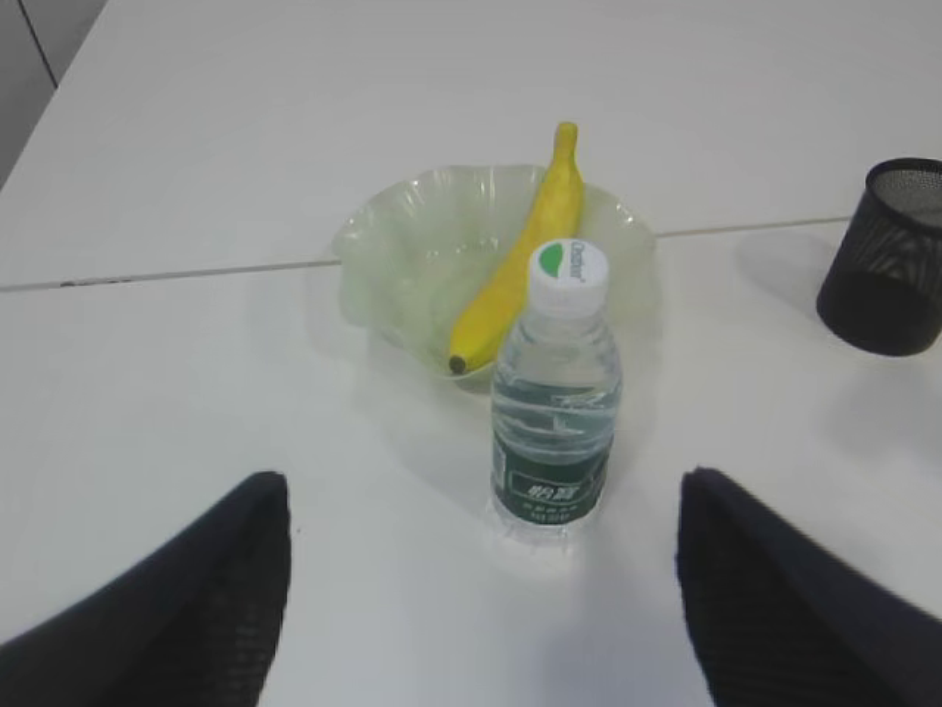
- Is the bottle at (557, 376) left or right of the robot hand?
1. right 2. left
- 1
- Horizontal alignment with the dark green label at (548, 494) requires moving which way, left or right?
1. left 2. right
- 2
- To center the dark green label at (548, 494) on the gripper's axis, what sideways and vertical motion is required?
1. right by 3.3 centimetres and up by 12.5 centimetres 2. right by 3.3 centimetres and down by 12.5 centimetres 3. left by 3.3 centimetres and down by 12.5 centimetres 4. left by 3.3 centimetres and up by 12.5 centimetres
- 2
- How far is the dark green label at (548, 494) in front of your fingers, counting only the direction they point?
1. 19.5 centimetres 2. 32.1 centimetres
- 1
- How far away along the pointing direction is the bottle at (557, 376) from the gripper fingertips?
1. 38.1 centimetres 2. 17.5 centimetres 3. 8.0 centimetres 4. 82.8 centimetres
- 2
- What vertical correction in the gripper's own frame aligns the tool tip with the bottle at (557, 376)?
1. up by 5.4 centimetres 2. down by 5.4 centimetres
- 2
